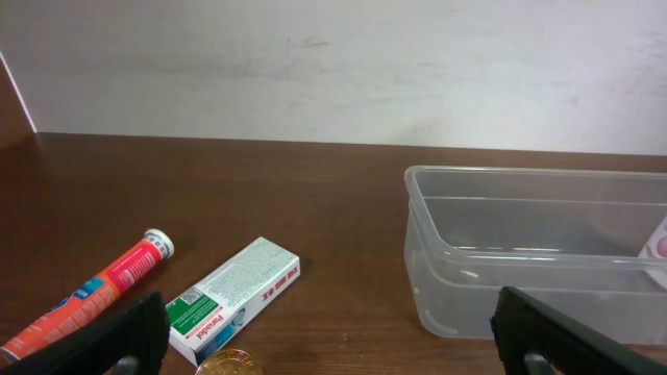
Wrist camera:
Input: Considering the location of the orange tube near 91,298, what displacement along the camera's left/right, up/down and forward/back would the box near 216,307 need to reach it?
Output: Left 10.6 cm / up 0.4 cm / forward 0.7 cm
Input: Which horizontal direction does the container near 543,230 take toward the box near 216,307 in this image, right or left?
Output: Left
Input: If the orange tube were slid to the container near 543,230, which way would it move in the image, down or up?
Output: Up
